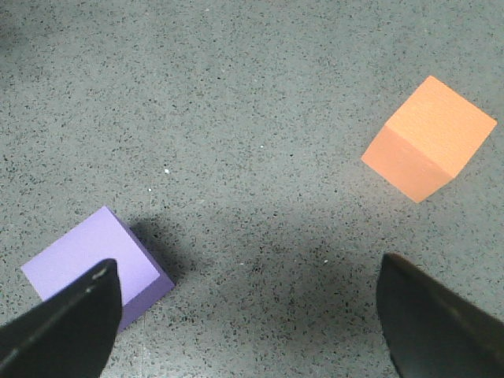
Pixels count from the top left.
Which vertical rule-of-thirds line is the orange cube located at (426, 143) nearer to: left or right?

right

From which side should air be blown at the light purple cube located at (102, 236) to move it toward the photo's middle, right or left?

left

Which side of the orange cube located at (426, 143), right or left, should a spoon go if it must sit between the orange cube located at (426, 143) and the light purple cube located at (102, 236) in the picture?

left

Sliding a ruler held flat across the picture from its top edge downward, which of the orange cube located at (426, 143) or the light purple cube located at (102, 236) does the ruler reach first?

the orange cube

